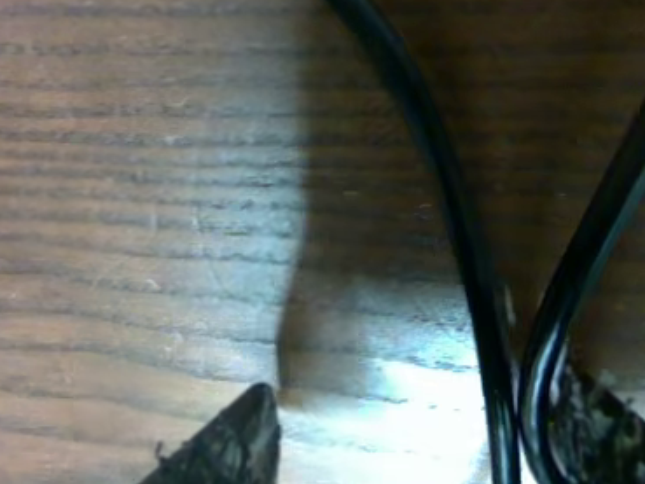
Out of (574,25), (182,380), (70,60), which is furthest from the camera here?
(182,380)

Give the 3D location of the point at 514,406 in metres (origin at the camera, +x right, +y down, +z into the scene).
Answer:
(0.032, 0.027, 0.090)

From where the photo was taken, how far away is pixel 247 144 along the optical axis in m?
0.086

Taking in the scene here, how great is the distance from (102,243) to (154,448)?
0.044 metres

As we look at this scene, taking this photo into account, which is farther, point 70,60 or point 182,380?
point 182,380

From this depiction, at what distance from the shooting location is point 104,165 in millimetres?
94

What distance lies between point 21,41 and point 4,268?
41 mm

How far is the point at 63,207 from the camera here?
3.91 inches

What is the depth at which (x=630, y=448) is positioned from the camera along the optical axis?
6.8 cm

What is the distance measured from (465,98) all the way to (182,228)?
49 millimetres

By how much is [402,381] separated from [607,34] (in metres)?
0.062

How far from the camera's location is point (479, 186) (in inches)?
3.11

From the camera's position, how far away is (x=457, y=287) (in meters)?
0.086

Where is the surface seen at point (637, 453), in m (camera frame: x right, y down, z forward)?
(0.039, 0.027, 0.066)

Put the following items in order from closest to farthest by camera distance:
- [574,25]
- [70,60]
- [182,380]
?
[574,25]
[70,60]
[182,380]

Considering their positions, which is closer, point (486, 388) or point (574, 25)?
point (574, 25)

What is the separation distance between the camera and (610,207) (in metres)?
0.074

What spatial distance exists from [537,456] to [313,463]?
42mm

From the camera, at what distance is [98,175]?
0.095m

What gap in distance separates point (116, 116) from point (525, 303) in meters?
0.068

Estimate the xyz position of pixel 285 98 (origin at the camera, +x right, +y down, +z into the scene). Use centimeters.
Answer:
(-0.5, -2.0, 8.1)

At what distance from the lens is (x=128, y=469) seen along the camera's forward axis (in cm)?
12.2
